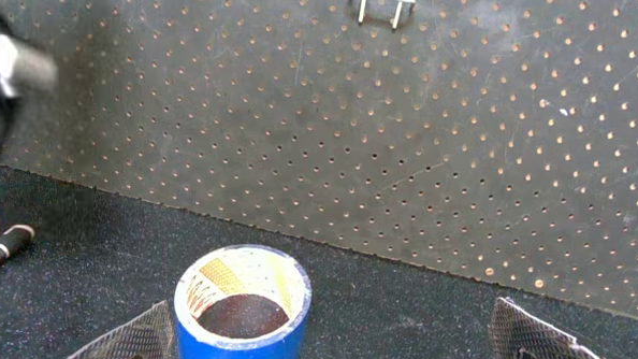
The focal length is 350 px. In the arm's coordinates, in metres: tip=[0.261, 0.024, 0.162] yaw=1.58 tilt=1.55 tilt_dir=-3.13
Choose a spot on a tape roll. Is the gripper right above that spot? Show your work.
Tape roll: pixel (244, 269)
Spot straight below the gripper: below the picture
Offset right in the picture ≈ -0.050 m
Offset up in the picture ≈ 0.133 m
Picture right, in the arm's axes = (cos(yaw), sin(yaw)) = (cos(1.58), sin(1.58)) = (-0.009, 1.000)
Picture up, in the arm's axes = (-sin(yaw), cos(yaw)) = (-1.000, -0.009)
Move = offset right × picture right + offset up × picture up = -0.050 × (-0.009, 1.000) + 0.133 × (-1.000, -0.009) = (-0.133, -0.051) m
Goal = tip + move = (0.261, 0.024) + (-0.133, -0.051) = (0.128, -0.027) m
Length of the move = √((-0.133)² + (-0.051)²) = 0.142 m
Lined up (within 0.02 m)? 0.142 ≥ 0.02, so no
